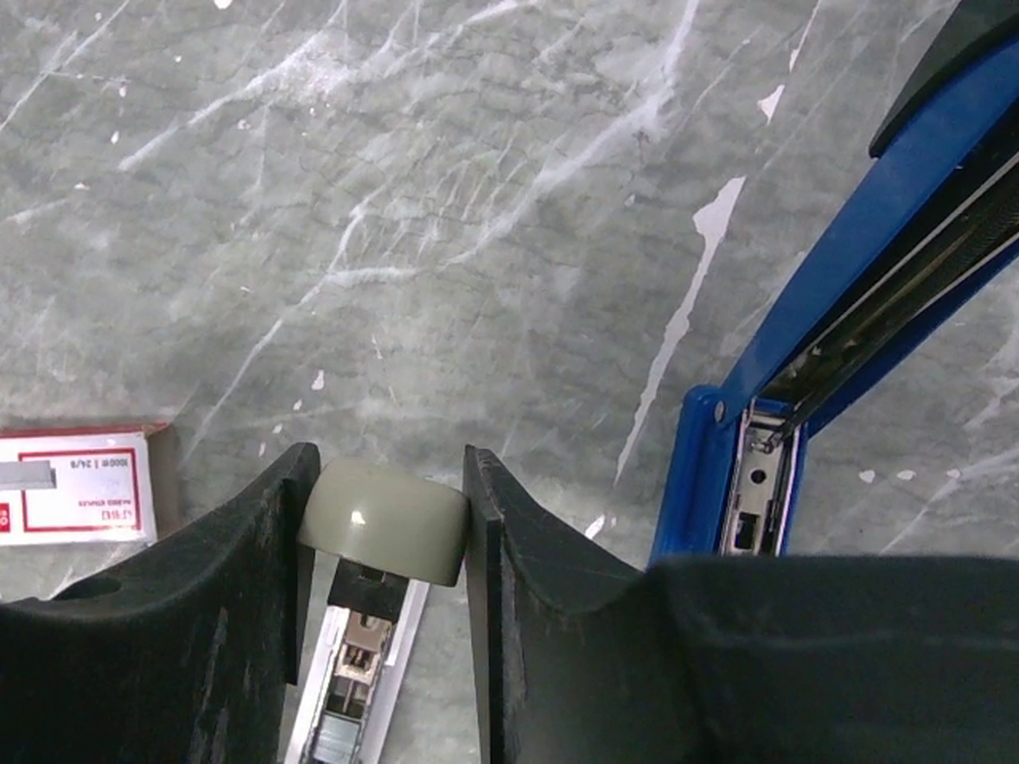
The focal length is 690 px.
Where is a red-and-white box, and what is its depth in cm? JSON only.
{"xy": [59, 486], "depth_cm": 22.8}
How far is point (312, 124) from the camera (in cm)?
22.8
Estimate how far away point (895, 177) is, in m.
0.12
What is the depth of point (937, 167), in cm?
11.0
